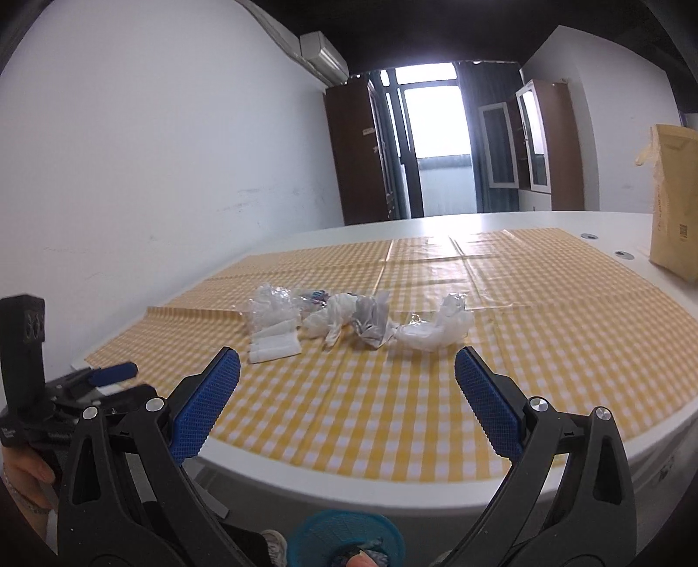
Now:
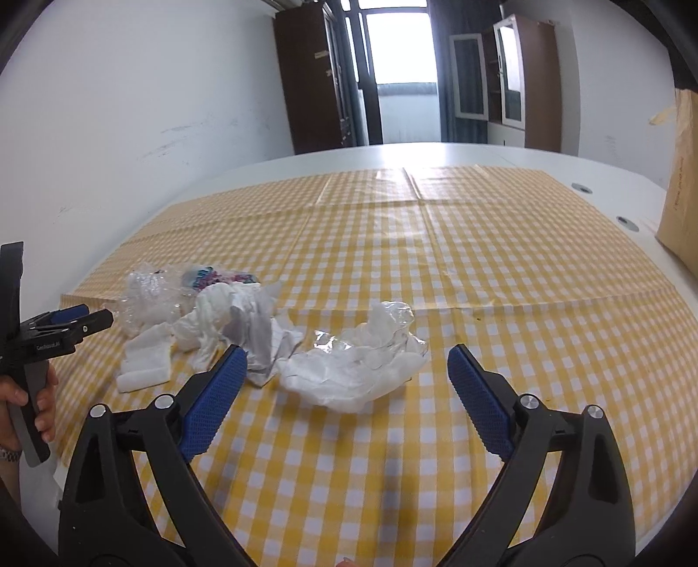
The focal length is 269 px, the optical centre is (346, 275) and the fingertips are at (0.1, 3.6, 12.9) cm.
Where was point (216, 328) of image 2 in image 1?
[343, 318]
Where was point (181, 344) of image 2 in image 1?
[309, 332]
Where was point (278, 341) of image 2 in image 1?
[388, 323]
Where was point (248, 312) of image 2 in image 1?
[371, 304]
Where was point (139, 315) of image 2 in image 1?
[268, 315]
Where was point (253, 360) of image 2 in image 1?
[373, 331]
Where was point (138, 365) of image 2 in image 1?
[268, 345]
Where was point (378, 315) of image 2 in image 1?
[448, 299]
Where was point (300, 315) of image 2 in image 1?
[395, 315]
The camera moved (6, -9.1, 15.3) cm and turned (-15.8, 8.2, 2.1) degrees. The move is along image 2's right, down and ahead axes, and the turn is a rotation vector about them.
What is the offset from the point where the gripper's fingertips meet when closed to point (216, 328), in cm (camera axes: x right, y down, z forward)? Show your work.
In image 1: (343, 318)
Lens distortion: too large to triangulate
Estimated depth: about 22.1 cm
Right of the camera: about -11.8 cm
Down from the camera: about 4.8 cm
Offset = (right, down, depth) - fingertips = (-11.8, 4.8, 22.1) - (0.1, 3.6, 12.9) = (-11.9, 1.2, 9.2) cm
Would closing now pinch that exact spot? no
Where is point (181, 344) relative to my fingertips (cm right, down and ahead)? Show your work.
In image 1: (309, 332)
Lens distortion: too large to triangulate
Estimated depth: about 23.0 cm
Right of the camera: about -16.9 cm
Down from the camera: about 7.0 cm
Offset = (right, down, depth) - fingertips = (-16.9, 7.0, 23.0) - (0.1, 3.6, 12.9) = (-17.0, 3.4, 10.1) cm
Would closing now pinch that exact spot? no
